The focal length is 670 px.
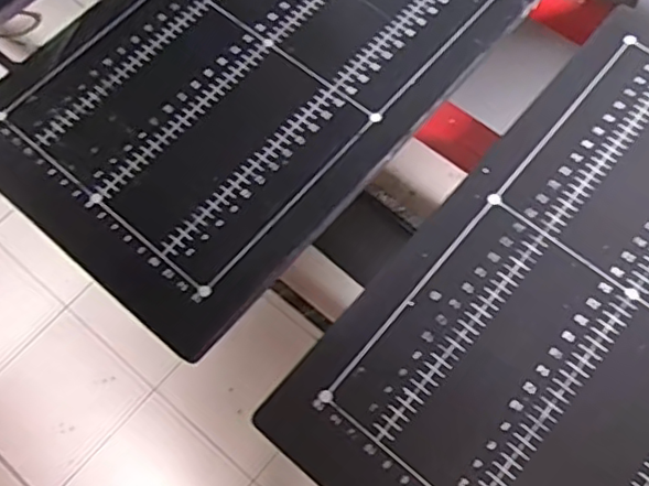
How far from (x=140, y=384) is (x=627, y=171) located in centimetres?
131.6

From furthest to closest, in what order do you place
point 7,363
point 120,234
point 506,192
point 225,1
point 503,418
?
point 7,363
point 225,1
point 120,234
point 506,192
point 503,418

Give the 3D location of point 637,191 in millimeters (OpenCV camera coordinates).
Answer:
(315, -52, 635)

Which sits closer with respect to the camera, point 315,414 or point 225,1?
point 315,414

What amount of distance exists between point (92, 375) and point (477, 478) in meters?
1.323

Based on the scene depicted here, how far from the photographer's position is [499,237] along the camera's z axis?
25.31 inches

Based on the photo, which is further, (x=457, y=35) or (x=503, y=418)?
(x=457, y=35)

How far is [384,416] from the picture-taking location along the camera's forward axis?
59.3 centimetres

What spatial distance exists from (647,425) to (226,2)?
0.668 m

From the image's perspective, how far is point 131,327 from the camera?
5.657ft

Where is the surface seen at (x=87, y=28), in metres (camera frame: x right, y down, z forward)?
(-0.277, -0.258, 0.858)

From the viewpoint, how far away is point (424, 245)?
64.6cm

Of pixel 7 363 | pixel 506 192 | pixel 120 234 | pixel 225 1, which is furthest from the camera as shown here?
pixel 7 363

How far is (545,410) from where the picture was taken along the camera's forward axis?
568mm

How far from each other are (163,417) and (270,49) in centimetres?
109.4

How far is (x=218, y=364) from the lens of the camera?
5.281ft

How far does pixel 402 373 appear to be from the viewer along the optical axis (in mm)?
604

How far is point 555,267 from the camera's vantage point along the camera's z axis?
62.0cm

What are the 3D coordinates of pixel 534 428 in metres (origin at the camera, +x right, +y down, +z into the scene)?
(0.185, 0.161, 0.564)

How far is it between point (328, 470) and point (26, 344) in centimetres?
141.7

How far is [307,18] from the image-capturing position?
801mm

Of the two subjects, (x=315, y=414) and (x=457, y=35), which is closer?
(x=315, y=414)

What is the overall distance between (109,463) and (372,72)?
4.055 ft
